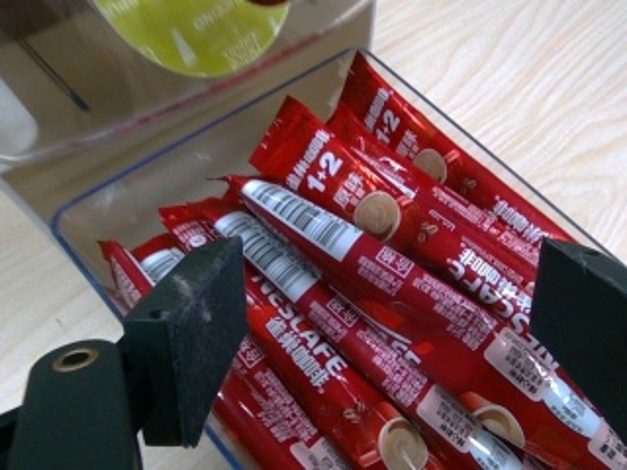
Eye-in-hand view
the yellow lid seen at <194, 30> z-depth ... 10.2cm
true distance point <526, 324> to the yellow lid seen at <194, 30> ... 11.0cm
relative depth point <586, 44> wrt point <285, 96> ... 15.4cm
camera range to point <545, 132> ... 25.0cm
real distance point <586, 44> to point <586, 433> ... 31.7cm
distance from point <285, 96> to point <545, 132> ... 18.5cm
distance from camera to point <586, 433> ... 9.3cm
